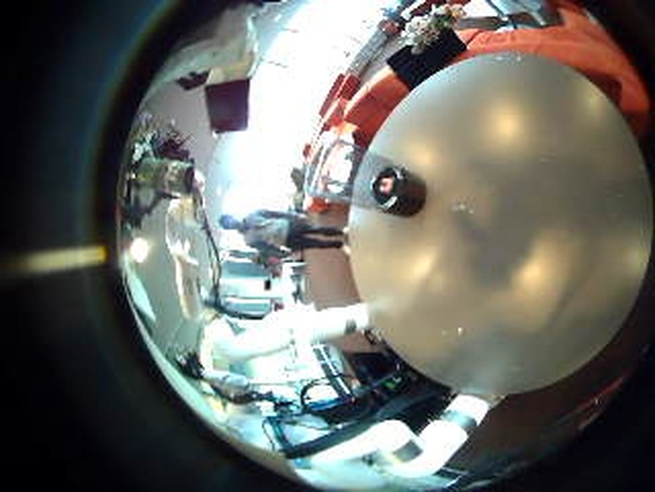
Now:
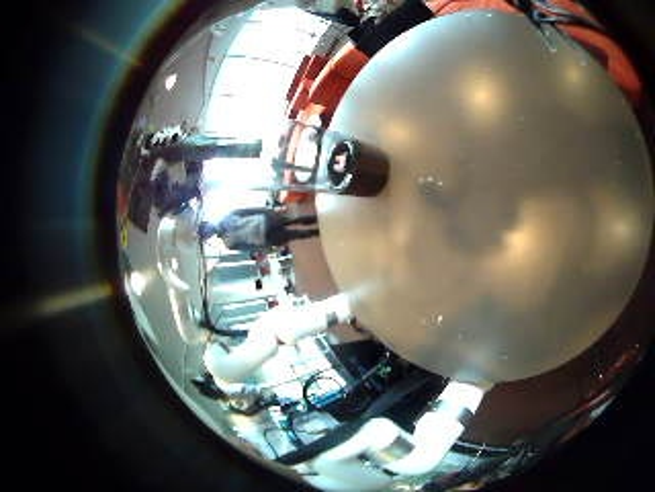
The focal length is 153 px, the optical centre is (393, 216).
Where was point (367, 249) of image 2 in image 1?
[395, 264]
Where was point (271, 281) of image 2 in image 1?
[280, 284]
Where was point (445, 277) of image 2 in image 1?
[467, 296]
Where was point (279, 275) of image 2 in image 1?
[289, 280]
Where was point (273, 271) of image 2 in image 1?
[284, 275]
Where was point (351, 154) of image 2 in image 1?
[398, 180]
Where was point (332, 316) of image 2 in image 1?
[351, 323]
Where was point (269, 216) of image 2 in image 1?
[291, 222]
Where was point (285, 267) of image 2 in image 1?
[297, 273]
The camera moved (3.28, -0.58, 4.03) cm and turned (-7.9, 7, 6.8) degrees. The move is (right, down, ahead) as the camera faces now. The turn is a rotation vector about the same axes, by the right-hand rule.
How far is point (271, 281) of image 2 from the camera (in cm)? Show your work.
Match in image 1: (280, 284)
Lens distortion: too large to triangulate
Depth by eye: about 329.3 cm
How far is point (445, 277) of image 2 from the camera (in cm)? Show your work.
Match in image 1: (467, 296)
Lens distortion: too large to triangulate
Depth by eye: about 23.6 cm
